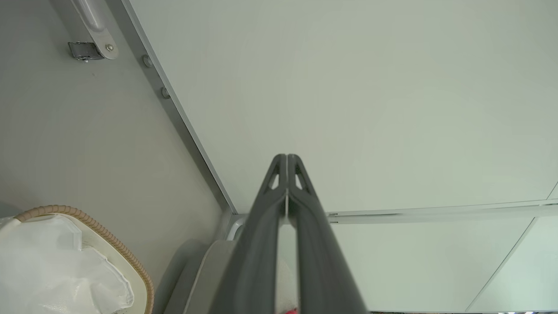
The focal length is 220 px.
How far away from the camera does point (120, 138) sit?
534 mm

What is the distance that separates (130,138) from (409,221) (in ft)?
3.058

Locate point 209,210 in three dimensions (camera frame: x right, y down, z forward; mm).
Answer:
(-273, 212, 880)

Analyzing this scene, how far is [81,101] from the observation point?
1.474 ft

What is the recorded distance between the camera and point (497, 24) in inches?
15.87

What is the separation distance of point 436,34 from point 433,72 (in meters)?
0.082

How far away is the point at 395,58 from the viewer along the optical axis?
47.9cm

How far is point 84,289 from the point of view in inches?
15.26

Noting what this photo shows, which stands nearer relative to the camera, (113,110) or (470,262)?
(113,110)

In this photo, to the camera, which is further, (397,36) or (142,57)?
(142,57)

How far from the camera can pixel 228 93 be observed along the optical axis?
0.597 m

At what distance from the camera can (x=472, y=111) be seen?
518mm

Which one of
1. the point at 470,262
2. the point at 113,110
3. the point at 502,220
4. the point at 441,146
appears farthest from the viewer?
the point at 470,262

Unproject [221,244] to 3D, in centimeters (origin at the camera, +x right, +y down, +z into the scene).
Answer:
(-17.9, 27.4, 70.2)

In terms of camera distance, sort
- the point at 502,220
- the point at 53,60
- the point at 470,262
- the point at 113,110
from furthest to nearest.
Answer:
the point at 470,262
the point at 502,220
the point at 113,110
the point at 53,60

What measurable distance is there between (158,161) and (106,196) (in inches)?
7.07

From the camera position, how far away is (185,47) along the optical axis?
53.4 centimetres

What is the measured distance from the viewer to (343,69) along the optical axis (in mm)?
516

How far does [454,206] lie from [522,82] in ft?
1.434

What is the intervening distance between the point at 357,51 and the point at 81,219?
23.47 inches

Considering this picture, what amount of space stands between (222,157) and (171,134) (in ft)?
0.587

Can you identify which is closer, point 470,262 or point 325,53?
point 325,53

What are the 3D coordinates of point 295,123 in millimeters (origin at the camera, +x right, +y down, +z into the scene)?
(49, -97, 628)
